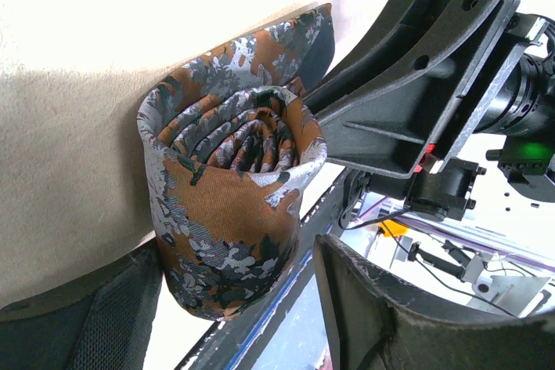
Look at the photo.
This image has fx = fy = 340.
> Compute the distance from the fingertips to the fabric at column 235, row 146. (in meters) Round it. Use a full sentence.
The fabric at column 235, row 146 is located 0.04 meters from the end effector's fingertips.
